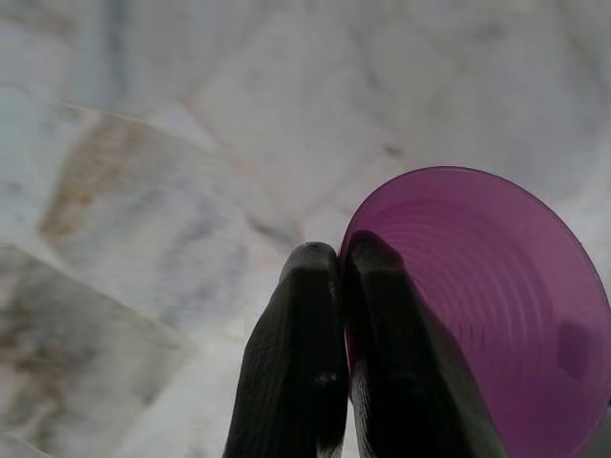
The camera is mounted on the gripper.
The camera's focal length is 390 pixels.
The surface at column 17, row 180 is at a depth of 83.4cm.
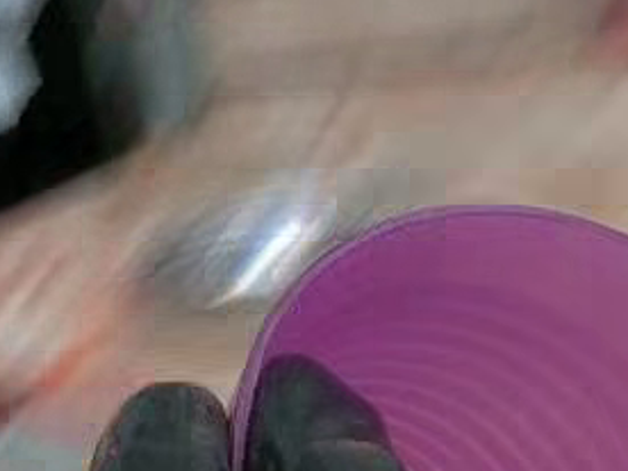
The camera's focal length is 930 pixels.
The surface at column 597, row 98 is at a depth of 94.9cm.
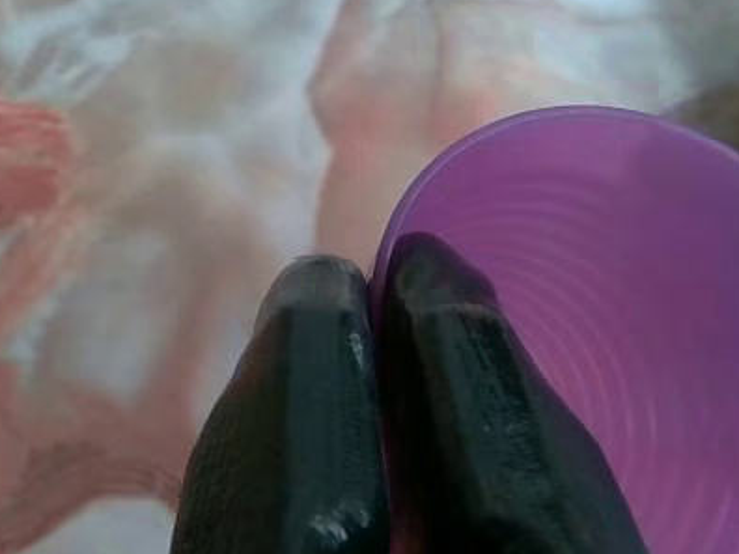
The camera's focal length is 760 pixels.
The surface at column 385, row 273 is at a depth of 9.4cm.
